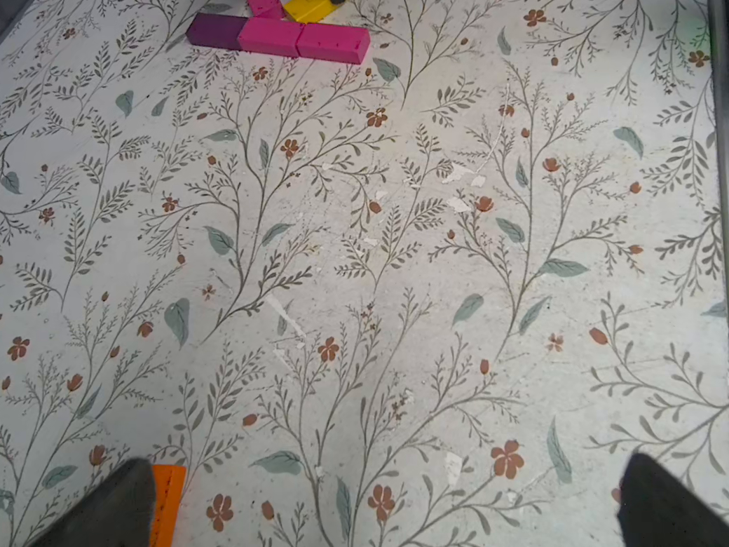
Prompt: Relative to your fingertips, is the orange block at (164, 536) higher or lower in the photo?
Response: Lower.

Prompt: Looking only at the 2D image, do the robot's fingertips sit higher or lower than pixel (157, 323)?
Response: Lower.

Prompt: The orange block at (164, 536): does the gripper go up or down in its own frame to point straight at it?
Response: down

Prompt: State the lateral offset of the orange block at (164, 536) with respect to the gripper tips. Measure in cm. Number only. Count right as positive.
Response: -12.4

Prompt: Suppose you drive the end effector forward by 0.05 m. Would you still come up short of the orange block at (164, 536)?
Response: Yep.

